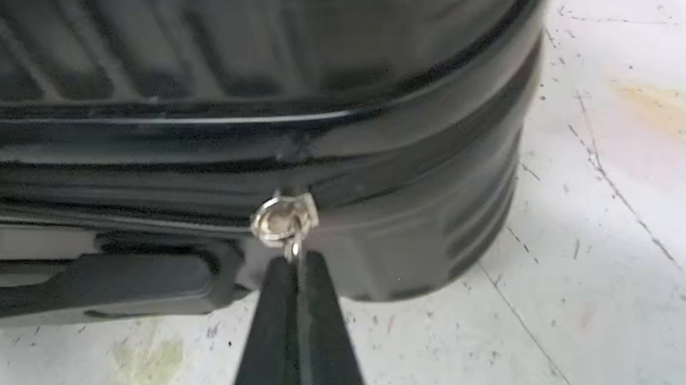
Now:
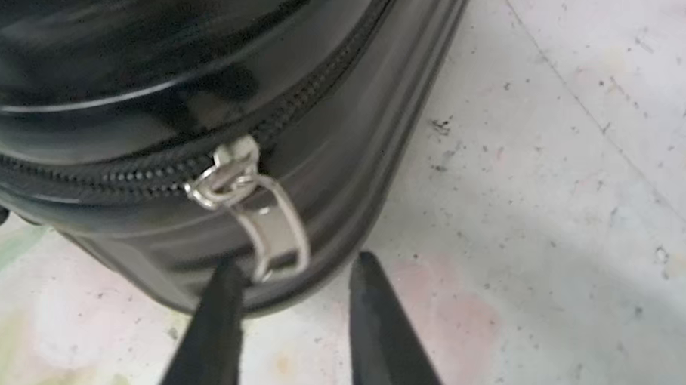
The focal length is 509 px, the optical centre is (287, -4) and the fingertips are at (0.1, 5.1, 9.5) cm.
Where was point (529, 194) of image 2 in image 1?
[422, 376]
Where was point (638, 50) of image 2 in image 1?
[526, 178]
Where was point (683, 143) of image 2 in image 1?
[574, 294]
